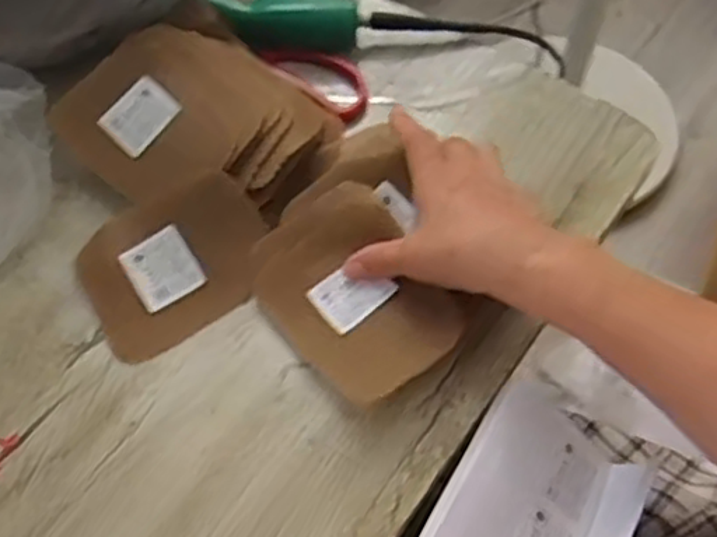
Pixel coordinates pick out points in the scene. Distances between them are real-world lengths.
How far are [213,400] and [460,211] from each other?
187mm

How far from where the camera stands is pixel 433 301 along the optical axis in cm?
54.1

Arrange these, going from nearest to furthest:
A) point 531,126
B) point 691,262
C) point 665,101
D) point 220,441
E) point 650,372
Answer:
1. point 650,372
2. point 220,441
3. point 531,126
4. point 691,262
5. point 665,101

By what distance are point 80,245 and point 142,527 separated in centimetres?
20.9

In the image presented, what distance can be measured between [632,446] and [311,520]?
228 mm

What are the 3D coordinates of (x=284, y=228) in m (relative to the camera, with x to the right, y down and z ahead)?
(-0.048, -0.026, 0.562)

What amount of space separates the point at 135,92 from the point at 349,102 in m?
0.161

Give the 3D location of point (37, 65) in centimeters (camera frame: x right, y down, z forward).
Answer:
(-24.2, -15.4, 63.8)

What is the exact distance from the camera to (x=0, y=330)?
1.817 feet

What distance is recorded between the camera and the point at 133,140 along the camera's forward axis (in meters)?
0.588

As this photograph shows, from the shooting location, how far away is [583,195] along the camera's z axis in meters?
0.616

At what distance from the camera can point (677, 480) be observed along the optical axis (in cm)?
56.1

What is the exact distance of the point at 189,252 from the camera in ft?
1.863

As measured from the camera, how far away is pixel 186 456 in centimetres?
50.6

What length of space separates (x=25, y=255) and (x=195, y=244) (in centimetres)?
12.5

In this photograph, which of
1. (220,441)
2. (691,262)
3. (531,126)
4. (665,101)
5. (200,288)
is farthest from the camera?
(665,101)

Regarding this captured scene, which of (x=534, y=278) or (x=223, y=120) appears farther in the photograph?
(x=223, y=120)

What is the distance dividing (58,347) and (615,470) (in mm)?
353

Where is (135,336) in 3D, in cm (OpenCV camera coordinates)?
(-14.4, 4.4, 54.8)

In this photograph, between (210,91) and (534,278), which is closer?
(534,278)

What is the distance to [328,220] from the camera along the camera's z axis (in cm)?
55.3

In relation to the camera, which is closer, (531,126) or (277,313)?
(277,313)

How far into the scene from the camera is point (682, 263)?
1.281 metres
